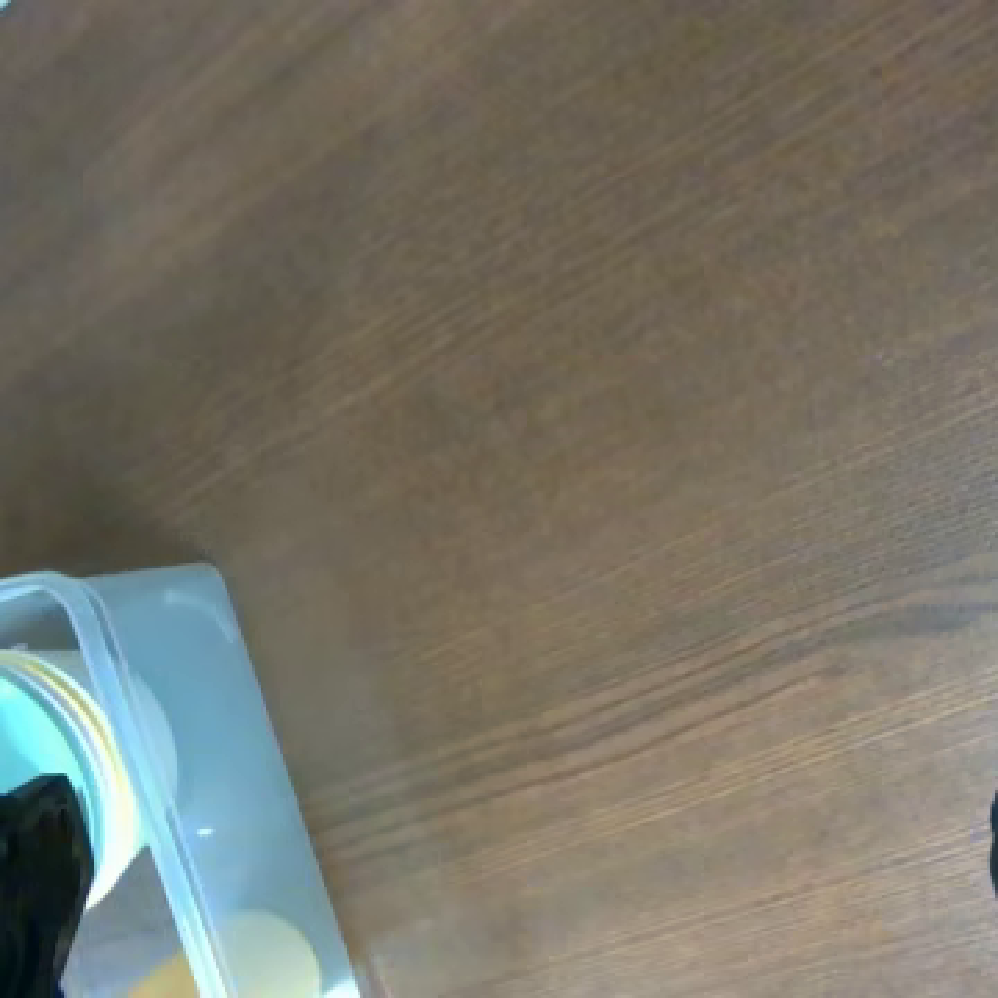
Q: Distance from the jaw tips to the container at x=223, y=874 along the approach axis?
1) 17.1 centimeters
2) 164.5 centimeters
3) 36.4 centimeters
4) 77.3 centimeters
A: 1
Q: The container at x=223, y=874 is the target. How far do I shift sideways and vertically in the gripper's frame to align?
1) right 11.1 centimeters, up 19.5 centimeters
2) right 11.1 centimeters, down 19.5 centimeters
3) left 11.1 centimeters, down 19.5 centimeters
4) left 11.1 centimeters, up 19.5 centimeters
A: 3
